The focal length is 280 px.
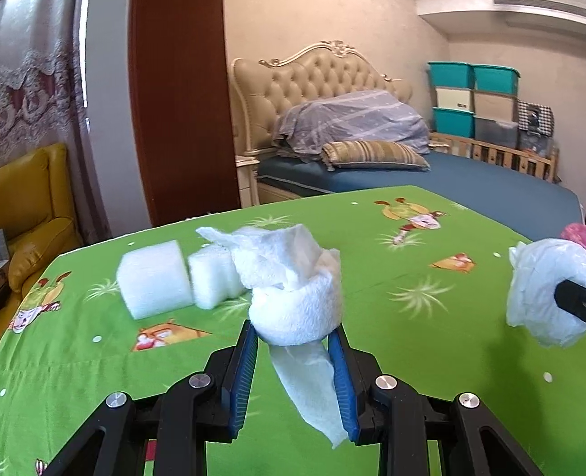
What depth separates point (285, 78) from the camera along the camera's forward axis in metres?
1.889

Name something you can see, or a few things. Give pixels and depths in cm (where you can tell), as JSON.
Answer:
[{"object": "crumpled white tissue", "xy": [295, 288], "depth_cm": 9.8}, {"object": "green tablecloth", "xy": [65, 369], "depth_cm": 17.3}, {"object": "yellow armchair", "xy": [20, 198]}]

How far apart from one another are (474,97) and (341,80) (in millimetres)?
1792

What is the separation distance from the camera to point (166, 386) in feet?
0.564

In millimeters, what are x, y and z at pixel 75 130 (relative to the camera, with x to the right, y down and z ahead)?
(-1267, -665, 1175)

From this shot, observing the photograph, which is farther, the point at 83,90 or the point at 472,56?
the point at 472,56

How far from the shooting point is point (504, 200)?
3.062ft

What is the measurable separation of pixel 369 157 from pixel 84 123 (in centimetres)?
161.3

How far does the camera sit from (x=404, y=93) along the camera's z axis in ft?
8.566

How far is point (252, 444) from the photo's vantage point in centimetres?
13.3

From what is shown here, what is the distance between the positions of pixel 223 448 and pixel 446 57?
4.763 metres

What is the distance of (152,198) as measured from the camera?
2.245 feet

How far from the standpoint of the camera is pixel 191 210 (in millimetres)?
755

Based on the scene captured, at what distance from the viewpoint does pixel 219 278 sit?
0.806 ft

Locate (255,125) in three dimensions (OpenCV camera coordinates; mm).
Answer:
(-268, -820, 1906)

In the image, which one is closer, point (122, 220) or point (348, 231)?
point (348, 231)

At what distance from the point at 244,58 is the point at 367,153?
49.15 inches

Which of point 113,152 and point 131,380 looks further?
point 113,152
